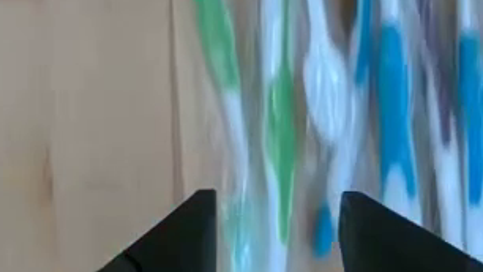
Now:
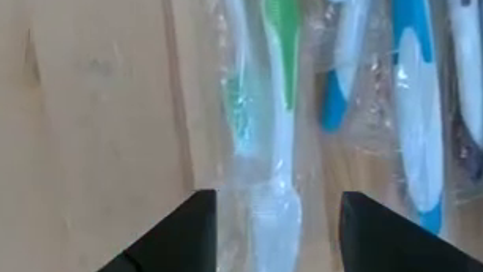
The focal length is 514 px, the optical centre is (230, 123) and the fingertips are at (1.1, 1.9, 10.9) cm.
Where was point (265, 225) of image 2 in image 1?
out of view
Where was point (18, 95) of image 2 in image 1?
[31, 211]
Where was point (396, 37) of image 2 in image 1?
[384, 174]
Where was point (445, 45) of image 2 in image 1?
[428, 183]
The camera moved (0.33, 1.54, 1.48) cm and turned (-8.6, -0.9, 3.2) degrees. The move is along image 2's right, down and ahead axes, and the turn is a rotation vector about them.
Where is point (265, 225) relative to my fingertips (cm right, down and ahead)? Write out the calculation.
Same point in image 1: out of view, so can't triangulate
Depth by eye ≈ 17.1 cm
Right of the camera = (x - centre x) * depth / focal length = (265 - 230) * 17.1 / 514 = 1.2 cm
Down from the camera = (y - centre y) * depth / focal length = (225 - 123) * 17.1 / 514 = 3.4 cm
From the fingertips = (right, down, depth) - fingertips = (1.2, 3.4, 17.1) - (1.1, 1.9, 10.9) = (0.1, 1.5, 6.2) cm
Between the fingers? no
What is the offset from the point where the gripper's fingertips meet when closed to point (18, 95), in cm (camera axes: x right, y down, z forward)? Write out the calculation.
Same point in image 1: (31, 211)
Lens distortion: small
With the camera's turn undone = (31, 211) rotated by (8.6, 0.9, -3.2) degrees = (46, 143)
Parallax in y = 143 - 95 = 48 px
Pixels from centre = 143 - 123 = 20 px
Depth = (focal length * move down - pixels from centre * move ahead) / parallax = (514 * 1.54 - 20 * 1.48) / 48 = (791.56 - 29.6) / 48 = 761.96 / 48 = 15.9 cm
Right of the camera = (x - centre x) * depth / focal length = (18 - 230) * 15.9 / 514 = -6.6 cm
Down from the camera = (y - centre y) * depth / focal length = (95 - 123) * 15.9 / 514 = -0.9 cm
From the fingertips = (right, down, depth) - fingertips = (-6.6, -0.9, 15.9) - (1.1, 1.9, 10.9) = (-7.7, -2.8, 5.0) cm
Between the fingers? no
